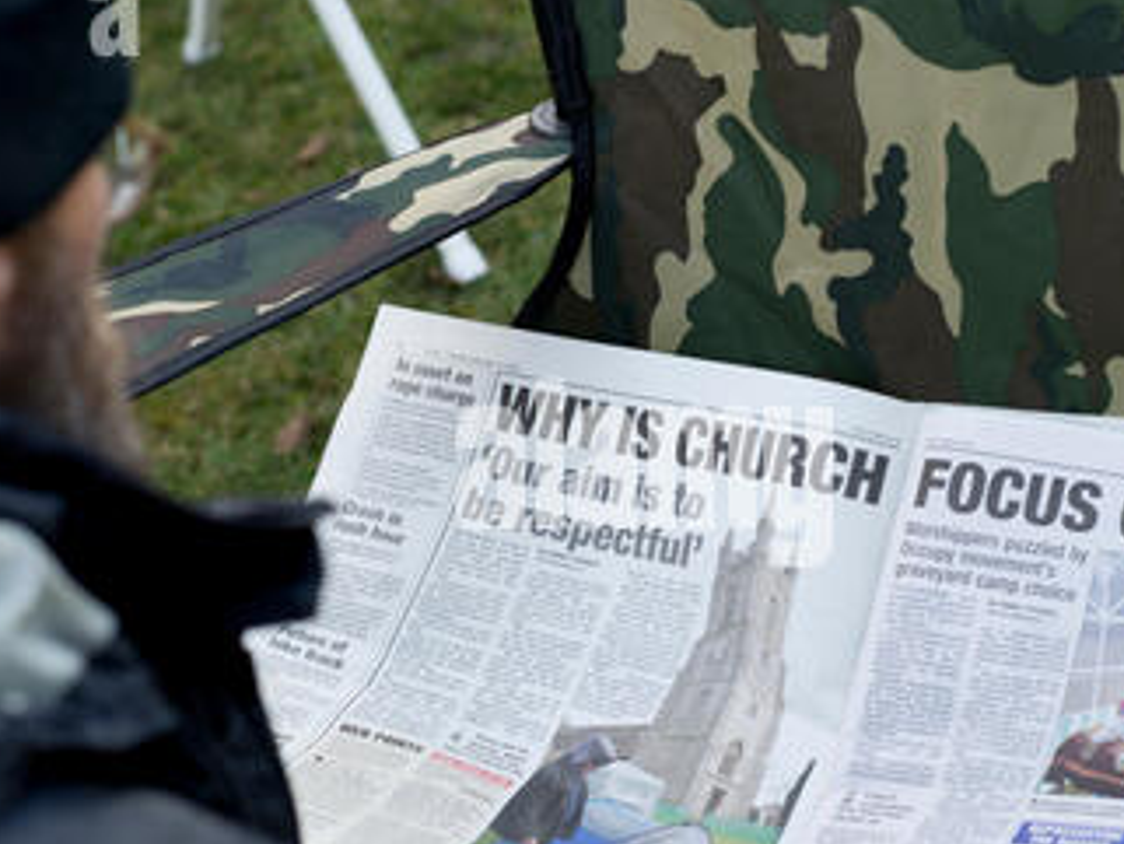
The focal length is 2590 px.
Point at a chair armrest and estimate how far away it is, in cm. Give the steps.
Location: (320, 243)
Edge pixels: (124, 334), (565, 134)
Apparent size = √((565 - 124)² + (334 - 134)²) = 484 px
Physical size ≈ 25.8 cm
Distance = focal length · physical size / apparent size = 2590 · 25.8 / 484 = 138.1 cm
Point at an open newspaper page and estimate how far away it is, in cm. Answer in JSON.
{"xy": [579, 625], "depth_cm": 139.5}
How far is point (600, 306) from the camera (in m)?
1.510
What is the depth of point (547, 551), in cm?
142.0
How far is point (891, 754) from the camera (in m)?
1.320
